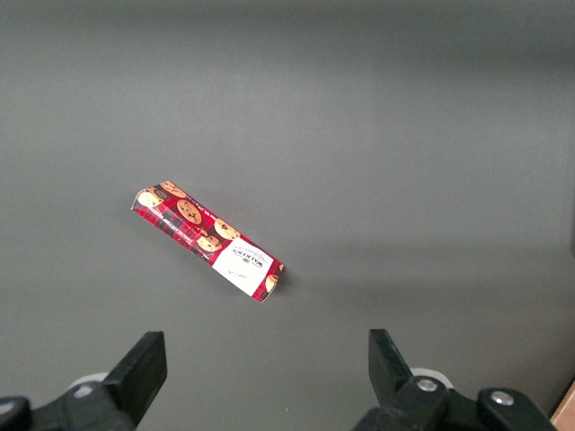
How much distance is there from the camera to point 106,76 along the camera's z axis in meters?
0.513

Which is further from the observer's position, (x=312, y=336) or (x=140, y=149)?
(x=312, y=336)

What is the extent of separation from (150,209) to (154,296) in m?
0.172

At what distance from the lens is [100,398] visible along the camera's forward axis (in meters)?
0.094

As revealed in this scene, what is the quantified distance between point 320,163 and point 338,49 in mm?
166

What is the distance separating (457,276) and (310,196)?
10.84 inches

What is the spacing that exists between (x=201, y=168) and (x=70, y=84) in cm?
22.7

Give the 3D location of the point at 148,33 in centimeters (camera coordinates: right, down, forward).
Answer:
(-20.5, -27.1, 50.2)

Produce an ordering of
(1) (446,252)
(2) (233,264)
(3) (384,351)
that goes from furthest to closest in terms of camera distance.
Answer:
1. (1) (446,252)
2. (2) (233,264)
3. (3) (384,351)

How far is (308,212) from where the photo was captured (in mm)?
548

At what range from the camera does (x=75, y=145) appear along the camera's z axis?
0.530 metres

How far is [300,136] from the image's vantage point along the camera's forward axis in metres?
0.527

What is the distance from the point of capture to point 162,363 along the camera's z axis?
13.6 centimetres

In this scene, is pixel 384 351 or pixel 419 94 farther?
pixel 419 94

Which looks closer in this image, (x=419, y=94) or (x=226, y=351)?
(x=419, y=94)

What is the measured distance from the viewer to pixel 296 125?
524mm

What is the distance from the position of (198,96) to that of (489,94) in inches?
17.11

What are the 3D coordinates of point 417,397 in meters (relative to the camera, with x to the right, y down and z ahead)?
(0.033, 0.046, 0.091)

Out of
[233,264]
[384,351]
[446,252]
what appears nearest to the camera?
[384,351]

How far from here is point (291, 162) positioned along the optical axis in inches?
21.04

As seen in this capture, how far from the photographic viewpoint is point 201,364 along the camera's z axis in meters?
0.598

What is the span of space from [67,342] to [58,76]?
43.0 cm

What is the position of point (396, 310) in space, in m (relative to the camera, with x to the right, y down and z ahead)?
(0.178, 0.150, 0.579)
